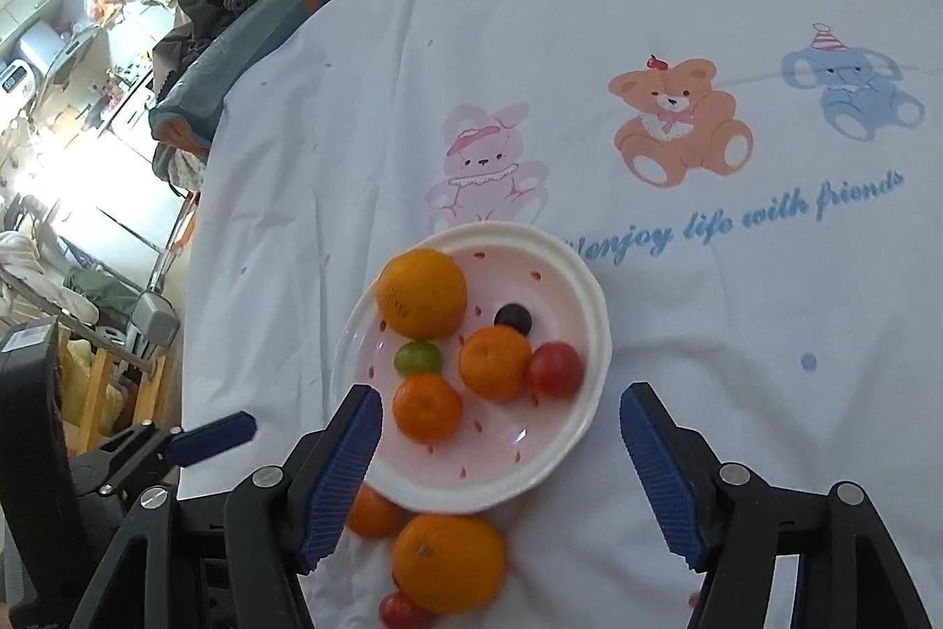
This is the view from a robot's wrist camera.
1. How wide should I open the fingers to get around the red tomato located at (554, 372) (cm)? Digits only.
3.1
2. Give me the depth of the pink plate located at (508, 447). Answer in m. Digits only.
0.239
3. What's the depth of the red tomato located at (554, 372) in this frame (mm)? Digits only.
226
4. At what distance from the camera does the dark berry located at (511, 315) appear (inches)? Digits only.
10.6
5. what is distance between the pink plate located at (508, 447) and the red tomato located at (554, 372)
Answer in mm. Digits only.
57
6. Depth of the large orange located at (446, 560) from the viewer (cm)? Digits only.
18.1
